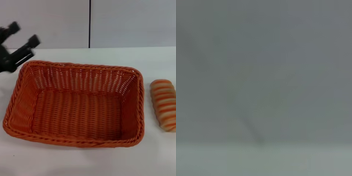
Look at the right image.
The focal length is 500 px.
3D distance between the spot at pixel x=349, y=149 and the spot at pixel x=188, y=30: 7 inches.
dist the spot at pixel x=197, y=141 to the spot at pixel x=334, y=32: 10 inches.
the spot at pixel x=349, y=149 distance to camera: 19 inches.
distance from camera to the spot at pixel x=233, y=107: 20 inches.
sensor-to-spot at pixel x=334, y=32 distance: 16 inches.
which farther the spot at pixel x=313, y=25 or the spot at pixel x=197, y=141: The spot at pixel x=197, y=141.
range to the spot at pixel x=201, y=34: 18 inches.
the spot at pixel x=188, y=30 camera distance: 18 inches.
